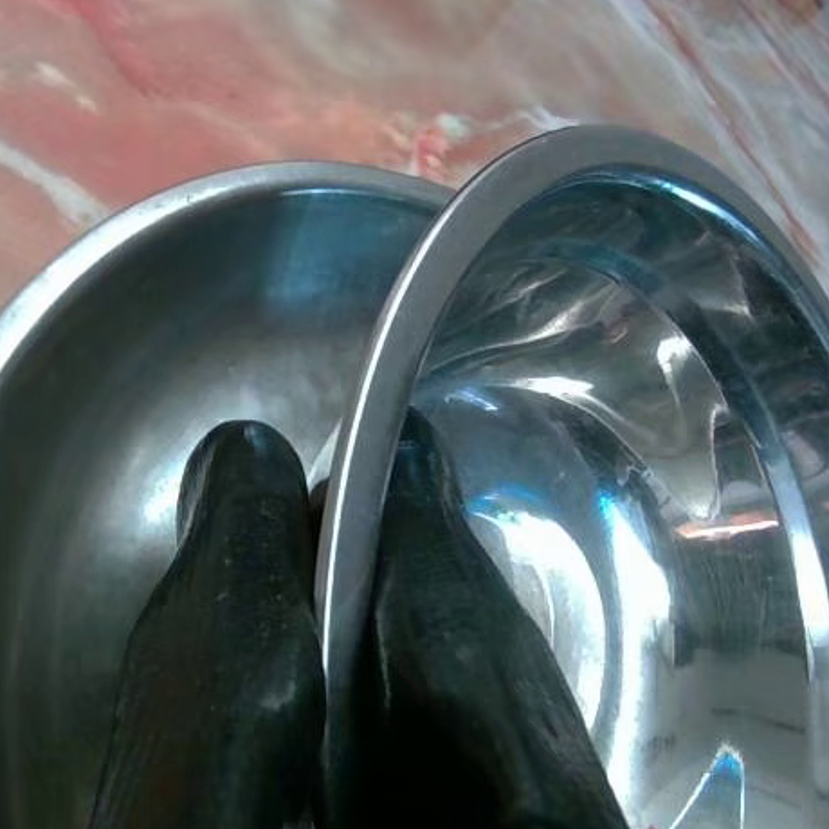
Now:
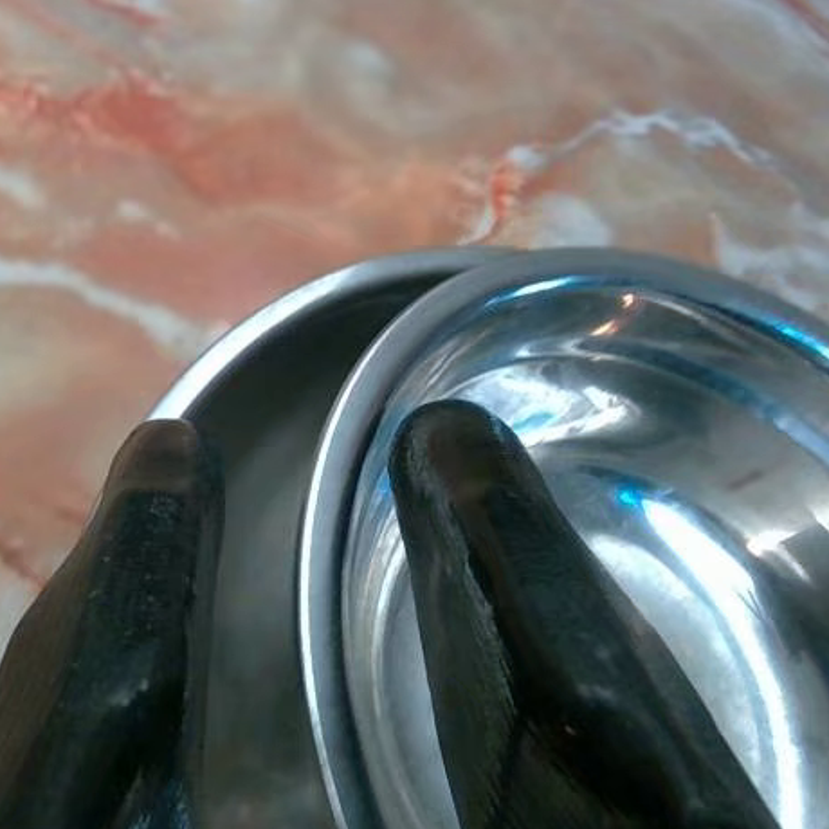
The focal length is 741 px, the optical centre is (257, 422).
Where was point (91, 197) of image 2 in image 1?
[7, 49]
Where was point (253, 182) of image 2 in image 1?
[185, 80]
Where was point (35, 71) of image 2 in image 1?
out of view
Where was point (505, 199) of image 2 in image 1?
[430, 158]
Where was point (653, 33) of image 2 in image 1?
[577, 47]
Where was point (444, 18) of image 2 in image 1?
out of view
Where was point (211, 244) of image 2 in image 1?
[134, 130]
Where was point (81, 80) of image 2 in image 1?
out of view
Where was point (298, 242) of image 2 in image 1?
[224, 150]
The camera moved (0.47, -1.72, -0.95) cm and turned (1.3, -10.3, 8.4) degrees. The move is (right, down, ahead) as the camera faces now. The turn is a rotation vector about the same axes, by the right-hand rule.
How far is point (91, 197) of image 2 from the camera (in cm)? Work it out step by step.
In image 1: (7, 49)
Lens distortion: small
Corrected for the turn = (7, 49) rotated by (-1.3, 10.3, -8.4) degrees = (103, 116)
Shift in y = 116 − 197 = -81 px
Pixels from centre = 116 − 422 = -306 px
Depth = (focal length × move down − pixels from centre × move ahead) ÷ shift = (741 × (-1.72) − (-306) × (-0.95)) ÷ (-81) = (-1274.52 − 290.7) ÷ (-81) = -1565.22 ÷ (-81) = 19.3 cm
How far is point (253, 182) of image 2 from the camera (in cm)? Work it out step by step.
In image 1: (185, 80)
Lens distortion: small
Corrected for the turn = (185, 80) rotated by (-1.3, 10.3, -8.4) degrees = (271, 107)
Shift in y = 107 − 182 = -75 px
Pixels from centre = 107 − 422 = -315 px
Depth = (focal length × move down − pixels from centre × move ahead) ÷ shift = (741 × (-1.72) − (-315) × (-0.95)) ÷ (-75) = (-1274.52 − 299.25) ÷ (-75) = -1573.77 ÷ (-75) = 21.0 cm
